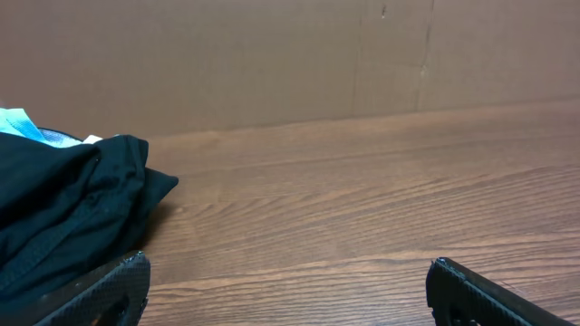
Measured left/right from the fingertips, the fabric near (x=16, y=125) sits 0.300 meters to the left.
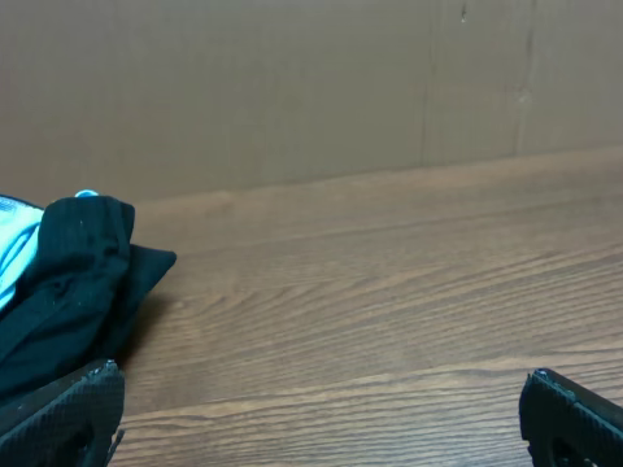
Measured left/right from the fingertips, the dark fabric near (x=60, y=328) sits 0.154 meters to the left.
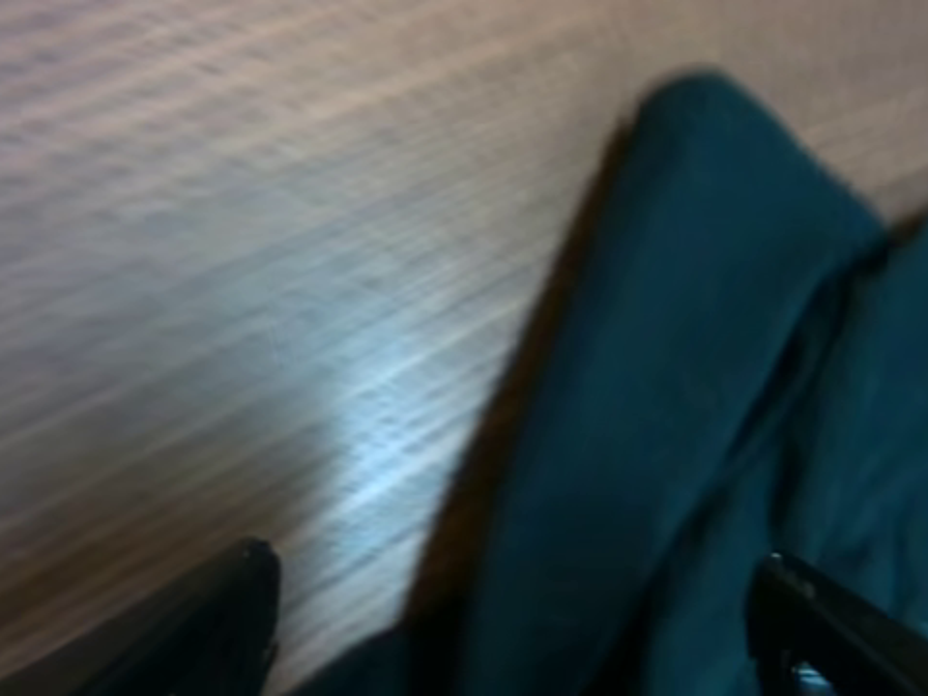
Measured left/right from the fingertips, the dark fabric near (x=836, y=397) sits 0.078 meters to the right.
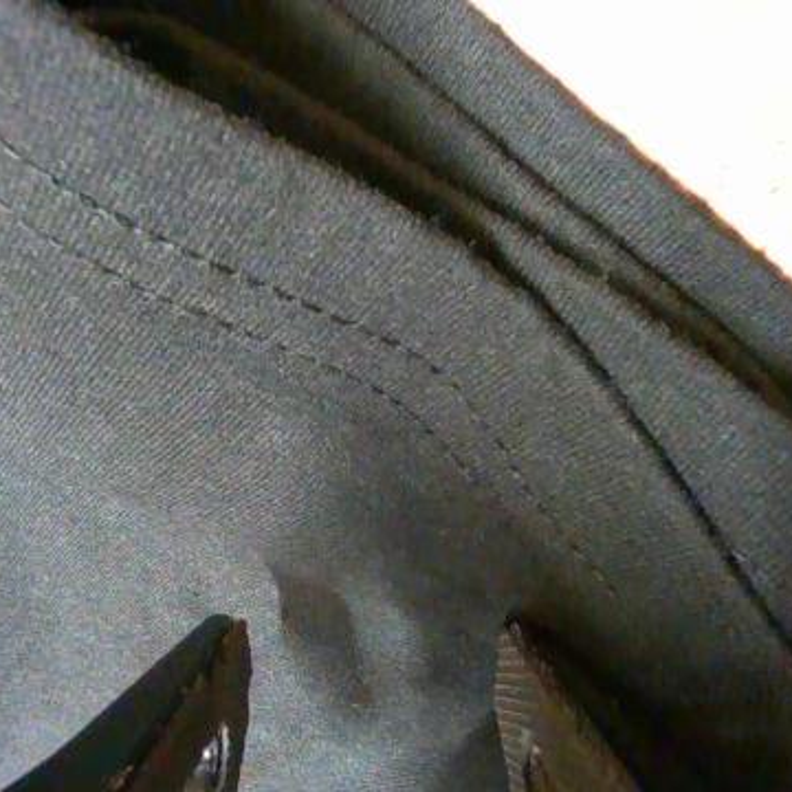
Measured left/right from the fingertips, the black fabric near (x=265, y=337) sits 0.012 meters to the left.
